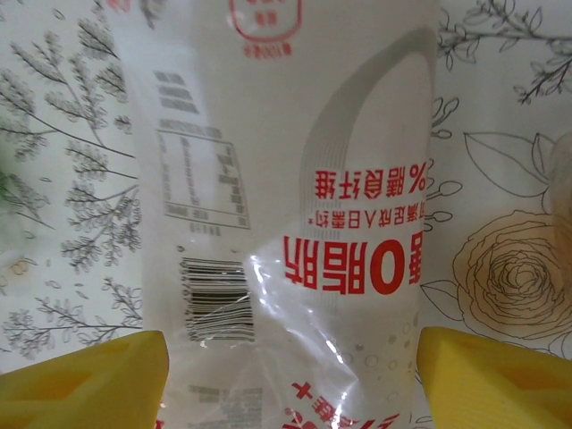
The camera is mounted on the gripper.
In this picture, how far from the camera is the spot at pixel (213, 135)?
About 6.6cm
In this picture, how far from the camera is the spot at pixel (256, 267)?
About 8.2cm
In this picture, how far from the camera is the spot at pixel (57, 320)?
About 15.1cm
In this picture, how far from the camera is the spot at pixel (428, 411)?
About 11.5cm
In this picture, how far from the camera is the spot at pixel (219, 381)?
About 10.4cm
